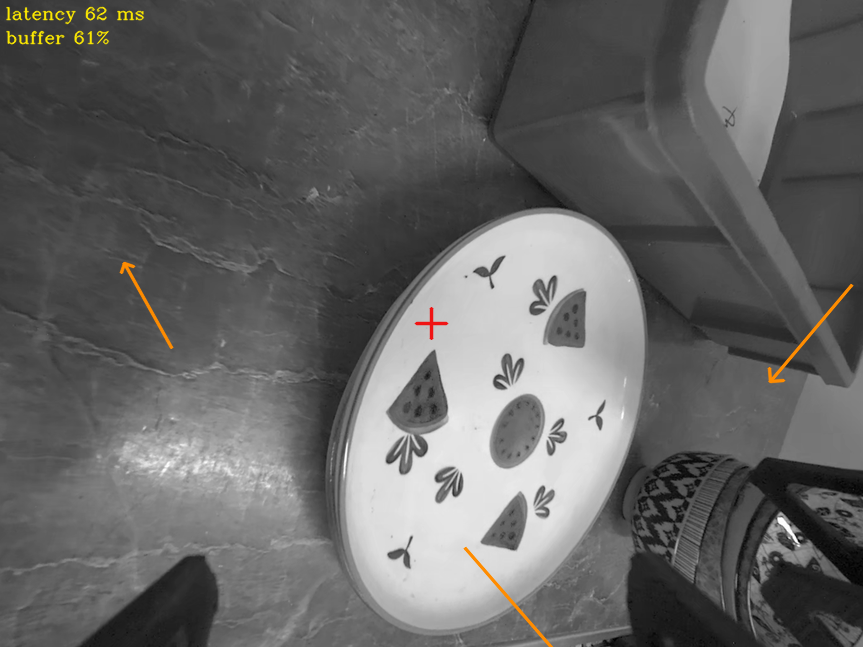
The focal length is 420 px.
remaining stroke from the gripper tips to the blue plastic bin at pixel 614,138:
0.116 meters
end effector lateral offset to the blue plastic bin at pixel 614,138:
right: 0.080 meters
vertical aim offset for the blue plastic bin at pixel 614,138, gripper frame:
up: 0.081 meters
